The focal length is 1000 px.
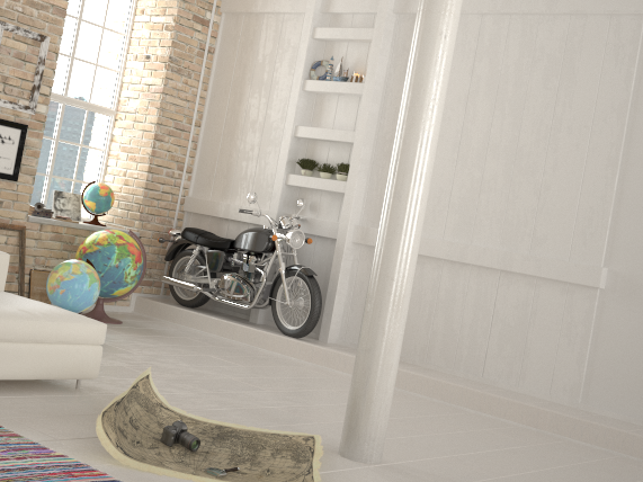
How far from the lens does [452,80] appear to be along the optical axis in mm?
9270

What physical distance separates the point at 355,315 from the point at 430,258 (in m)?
0.95

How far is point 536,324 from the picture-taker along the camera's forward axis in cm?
860

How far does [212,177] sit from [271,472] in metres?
6.32

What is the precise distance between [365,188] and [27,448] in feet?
18.8

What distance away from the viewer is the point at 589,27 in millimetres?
8580

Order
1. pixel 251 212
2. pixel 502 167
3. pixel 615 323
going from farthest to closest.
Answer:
pixel 251 212
pixel 502 167
pixel 615 323

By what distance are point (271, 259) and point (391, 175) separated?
4203 mm

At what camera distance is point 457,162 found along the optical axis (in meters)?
9.16

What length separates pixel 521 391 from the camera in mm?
8586

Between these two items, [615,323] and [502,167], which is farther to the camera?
[502,167]

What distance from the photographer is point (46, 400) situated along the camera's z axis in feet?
18.0

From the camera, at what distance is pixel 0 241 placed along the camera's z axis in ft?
29.7

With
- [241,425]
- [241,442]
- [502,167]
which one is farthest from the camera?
[502,167]

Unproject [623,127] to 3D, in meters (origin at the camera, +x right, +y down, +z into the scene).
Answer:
(2.43, -0.92, 8.34)

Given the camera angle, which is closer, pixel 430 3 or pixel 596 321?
pixel 430 3

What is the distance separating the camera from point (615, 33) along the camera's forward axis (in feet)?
27.7

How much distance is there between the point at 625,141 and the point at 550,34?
1168 mm

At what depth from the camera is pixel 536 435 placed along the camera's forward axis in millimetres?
7708

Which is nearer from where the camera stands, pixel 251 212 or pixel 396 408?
pixel 396 408

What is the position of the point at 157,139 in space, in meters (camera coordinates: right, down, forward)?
(-1.73, -1.07, 10.45)

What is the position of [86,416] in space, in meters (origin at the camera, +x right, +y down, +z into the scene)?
(-1.25, 0.93, 5.31)

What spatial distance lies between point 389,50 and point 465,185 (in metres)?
1.59
